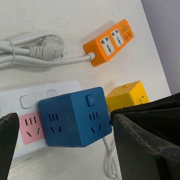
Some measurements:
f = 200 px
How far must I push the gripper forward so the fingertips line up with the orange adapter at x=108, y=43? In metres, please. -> 0.248 metres.
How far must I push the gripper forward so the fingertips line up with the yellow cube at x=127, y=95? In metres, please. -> 0.150 metres.
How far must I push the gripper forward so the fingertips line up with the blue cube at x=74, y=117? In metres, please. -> 0.035 metres.
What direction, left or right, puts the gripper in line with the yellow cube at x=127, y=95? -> Right.
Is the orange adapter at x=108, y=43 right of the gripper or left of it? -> Right for the orange adapter at x=108, y=43.
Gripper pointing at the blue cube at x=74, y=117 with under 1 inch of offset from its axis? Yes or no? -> no
